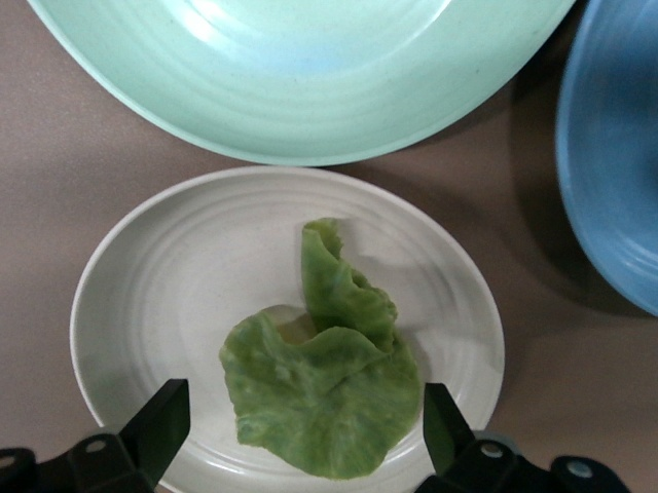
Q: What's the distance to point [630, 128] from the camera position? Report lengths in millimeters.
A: 154 mm.
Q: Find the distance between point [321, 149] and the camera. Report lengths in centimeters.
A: 14.9 cm.
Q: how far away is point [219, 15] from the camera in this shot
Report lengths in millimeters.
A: 145 mm.
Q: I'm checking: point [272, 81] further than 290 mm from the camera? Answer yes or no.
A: No.
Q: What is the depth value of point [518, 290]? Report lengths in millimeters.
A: 192 mm.
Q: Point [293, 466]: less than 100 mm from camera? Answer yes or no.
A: No.
